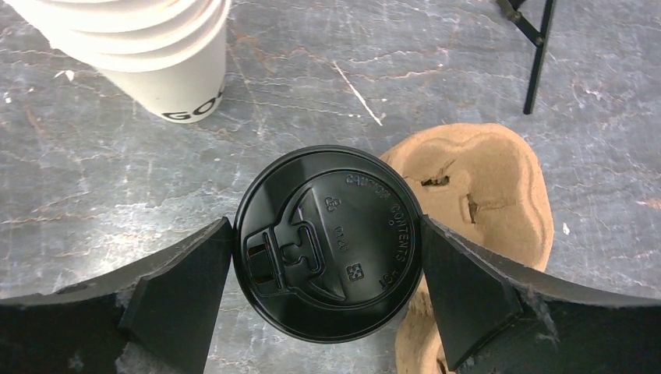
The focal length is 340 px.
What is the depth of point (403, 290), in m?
0.14
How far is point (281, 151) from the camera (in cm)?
26.9
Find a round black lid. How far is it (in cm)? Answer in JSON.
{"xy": [329, 257], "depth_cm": 14.0}
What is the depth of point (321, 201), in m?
0.14
